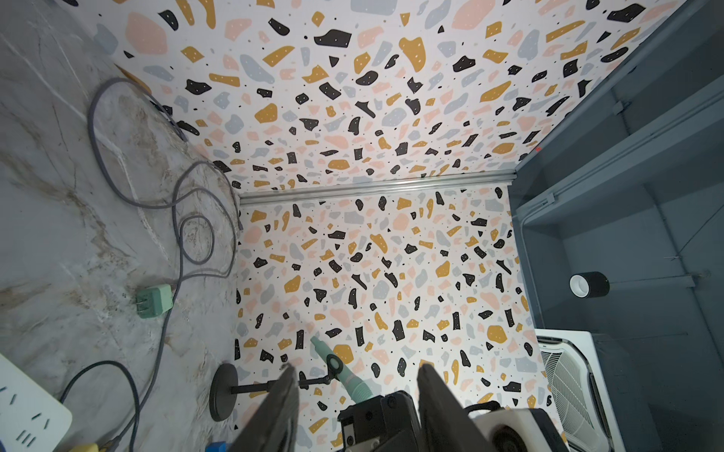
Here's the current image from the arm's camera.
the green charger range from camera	393 mm
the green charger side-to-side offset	314 mm to the left
